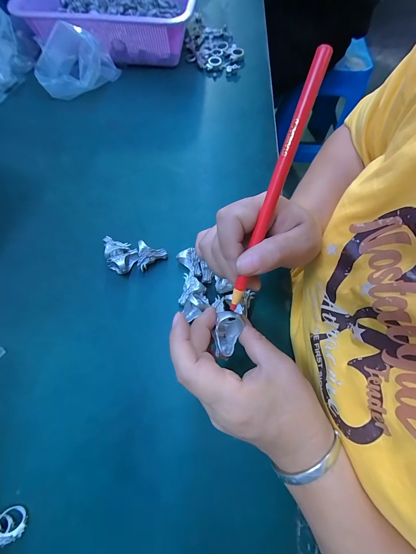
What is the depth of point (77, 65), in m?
0.37
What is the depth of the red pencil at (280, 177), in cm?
16.6
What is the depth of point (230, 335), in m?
0.19
